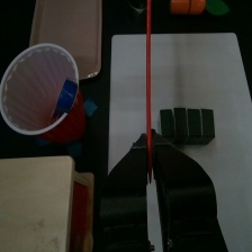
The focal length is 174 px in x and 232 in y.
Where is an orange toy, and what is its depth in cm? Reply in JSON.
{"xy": [188, 0], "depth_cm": 35.6}
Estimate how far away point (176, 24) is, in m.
0.381
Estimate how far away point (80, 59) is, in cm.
34.6
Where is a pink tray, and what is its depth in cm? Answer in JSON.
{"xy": [65, 9], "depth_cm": 38.7}
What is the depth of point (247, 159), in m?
0.286
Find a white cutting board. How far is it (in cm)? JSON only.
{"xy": [224, 81], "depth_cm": 33.0}
